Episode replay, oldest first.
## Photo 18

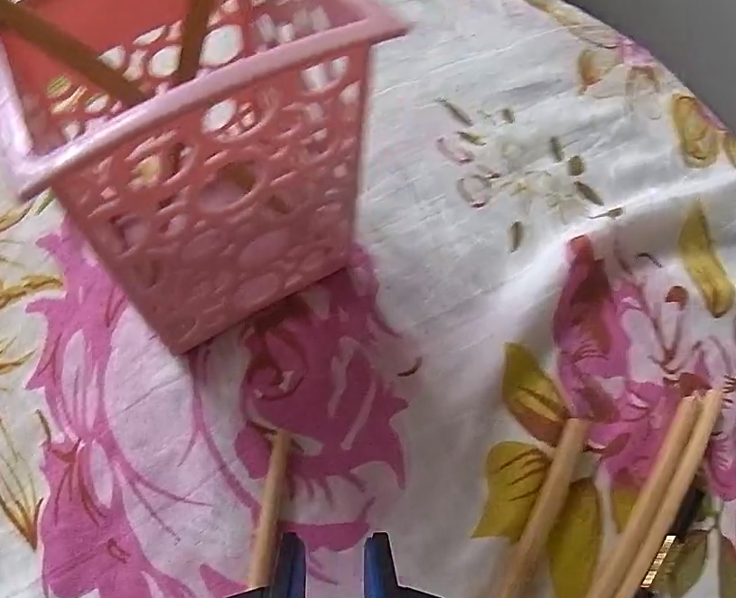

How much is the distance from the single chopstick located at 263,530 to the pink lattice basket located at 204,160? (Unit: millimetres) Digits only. 104
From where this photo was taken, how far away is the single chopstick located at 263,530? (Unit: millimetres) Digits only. 149
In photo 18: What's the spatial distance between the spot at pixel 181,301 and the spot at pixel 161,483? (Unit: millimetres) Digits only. 57
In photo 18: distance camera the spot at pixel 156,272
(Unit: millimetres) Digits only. 128
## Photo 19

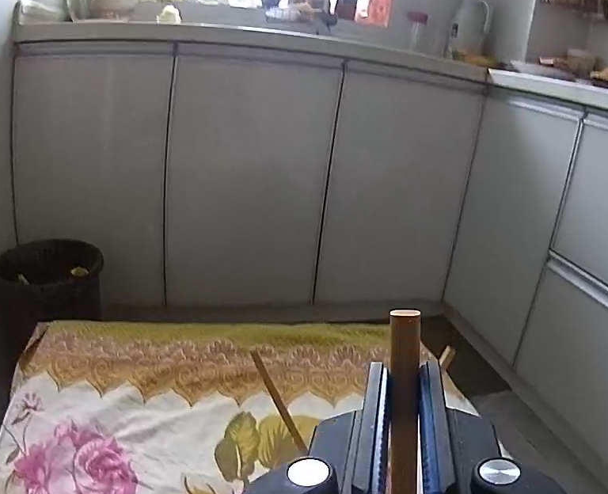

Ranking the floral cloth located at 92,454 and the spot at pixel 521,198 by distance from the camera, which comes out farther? spot at pixel 521,198
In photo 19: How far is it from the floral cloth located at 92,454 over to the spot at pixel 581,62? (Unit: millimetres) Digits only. 1720
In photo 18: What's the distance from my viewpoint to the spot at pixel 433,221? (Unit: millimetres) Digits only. 201
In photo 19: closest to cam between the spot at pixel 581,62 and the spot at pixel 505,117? spot at pixel 505,117
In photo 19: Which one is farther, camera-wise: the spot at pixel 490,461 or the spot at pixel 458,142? spot at pixel 458,142
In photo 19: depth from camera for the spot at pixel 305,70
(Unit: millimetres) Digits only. 1106
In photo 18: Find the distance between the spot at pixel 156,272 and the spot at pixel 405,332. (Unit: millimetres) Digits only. 85
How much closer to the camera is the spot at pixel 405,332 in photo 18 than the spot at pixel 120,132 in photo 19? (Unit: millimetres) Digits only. 880
